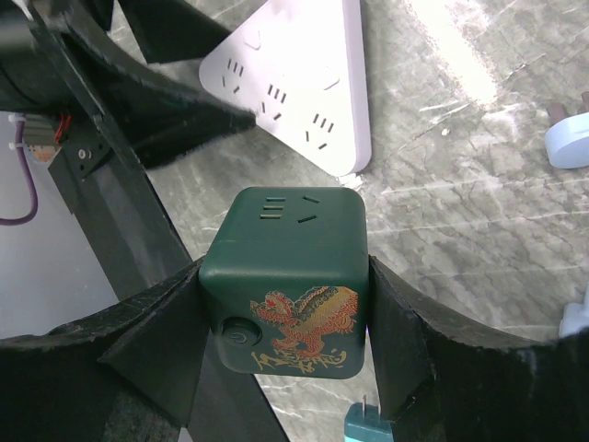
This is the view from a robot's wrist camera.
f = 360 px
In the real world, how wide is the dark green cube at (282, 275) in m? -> 0.054 m.
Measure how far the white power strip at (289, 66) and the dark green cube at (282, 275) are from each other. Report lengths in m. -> 0.177 m.
